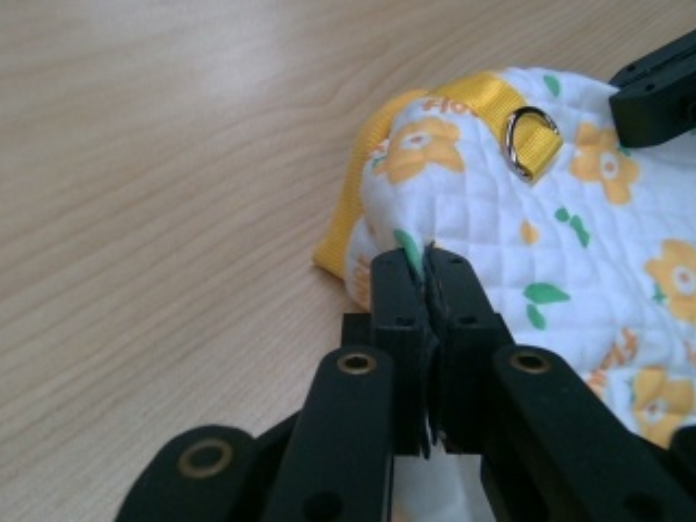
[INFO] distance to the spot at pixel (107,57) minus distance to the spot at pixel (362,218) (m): 0.093
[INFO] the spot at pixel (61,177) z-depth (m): 0.187
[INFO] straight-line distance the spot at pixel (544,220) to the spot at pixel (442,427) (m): 0.063
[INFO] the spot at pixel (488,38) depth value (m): 0.278
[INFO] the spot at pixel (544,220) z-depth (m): 0.116
